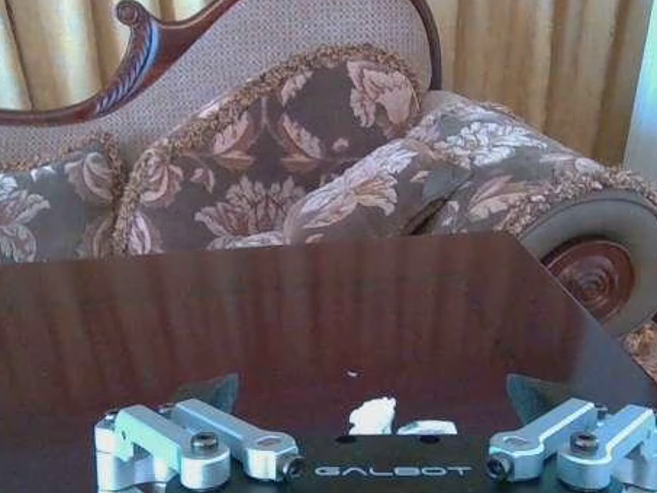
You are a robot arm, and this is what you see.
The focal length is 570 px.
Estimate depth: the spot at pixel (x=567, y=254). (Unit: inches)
33.5

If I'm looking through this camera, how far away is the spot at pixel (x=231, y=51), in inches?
57.7

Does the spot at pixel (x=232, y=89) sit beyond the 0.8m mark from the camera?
yes

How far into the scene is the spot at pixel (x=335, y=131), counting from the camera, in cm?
131.8

